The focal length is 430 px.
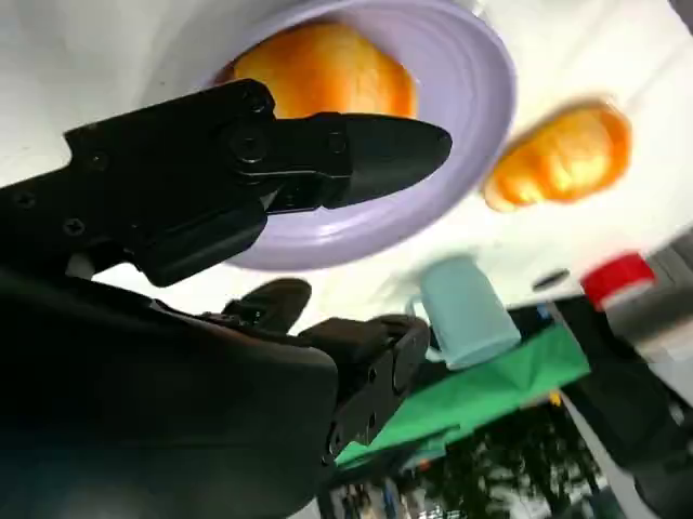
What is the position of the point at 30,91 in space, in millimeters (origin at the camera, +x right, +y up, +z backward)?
(-125, 69, -167)

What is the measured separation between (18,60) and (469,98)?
0.693 ft

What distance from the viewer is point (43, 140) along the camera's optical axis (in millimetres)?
185

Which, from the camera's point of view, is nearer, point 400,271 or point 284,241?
point 284,241

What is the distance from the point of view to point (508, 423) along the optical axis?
434.3 centimetres

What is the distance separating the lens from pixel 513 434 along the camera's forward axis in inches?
169.31

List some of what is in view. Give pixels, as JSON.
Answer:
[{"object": "plate", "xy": [455, 130]}]

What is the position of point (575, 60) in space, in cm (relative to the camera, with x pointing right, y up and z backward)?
(13.8, 12.3, -25.3)

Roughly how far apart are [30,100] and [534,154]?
0.285 m

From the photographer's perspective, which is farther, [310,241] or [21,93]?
[310,241]

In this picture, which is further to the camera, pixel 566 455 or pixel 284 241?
pixel 566 455

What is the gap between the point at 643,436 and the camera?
1.127 m

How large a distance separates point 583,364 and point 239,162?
1.122 meters

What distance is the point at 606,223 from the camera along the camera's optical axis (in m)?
0.495

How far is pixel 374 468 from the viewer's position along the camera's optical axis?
47.37 inches

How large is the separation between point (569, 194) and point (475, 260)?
0.170 m

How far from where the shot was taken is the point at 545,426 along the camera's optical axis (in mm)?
4251

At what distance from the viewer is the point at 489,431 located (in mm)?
4369
